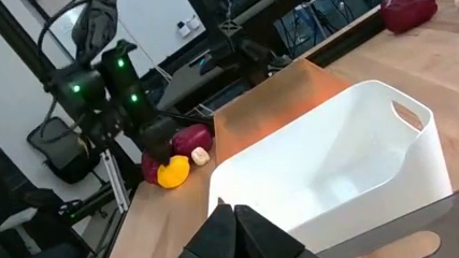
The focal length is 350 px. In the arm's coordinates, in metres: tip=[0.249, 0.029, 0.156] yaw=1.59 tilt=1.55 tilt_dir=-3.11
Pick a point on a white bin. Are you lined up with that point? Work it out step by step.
White bin: pixel (340, 181)
Spot straight below the gripper: below the picture
Error right in the picture ≈ 0.053 m
Error up in the picture ≈ 0.255 m
Picture right, in the arm's axes = (cos(yaw), sin(yaw)) = (cos(1.59), sin(1.59)) = (-0.019, 1.000)
Picture up, in the arm's axes = (-sin(yaw), cos(yaw)) = (-1.000, -0.019)
Move = error right × picture right + error up × picture up = 0.053 × (-0.019, 1.000) + 0.255 × (-1.000, -0.019) = (-0.256, 0.048) m
Goal = tip + move = (0.249, 0.029) + (-0.256, 0.048) = (-0.007, 0.077) m
Length of the move = √((-0.256)² + 0.048²) = 0.260 m
Lined up (within 0.02 m)? 0.260 ≥ 0.02, so no
